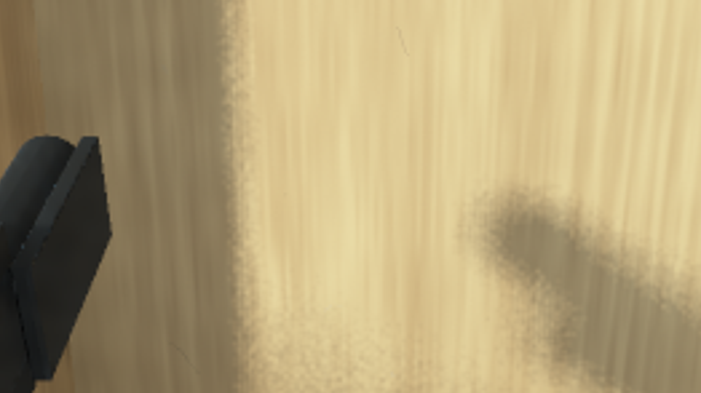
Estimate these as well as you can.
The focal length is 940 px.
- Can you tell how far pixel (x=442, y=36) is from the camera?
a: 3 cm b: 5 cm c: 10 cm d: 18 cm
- d
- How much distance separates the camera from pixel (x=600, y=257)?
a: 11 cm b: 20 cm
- b
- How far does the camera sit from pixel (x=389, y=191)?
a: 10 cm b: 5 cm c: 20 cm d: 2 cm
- c
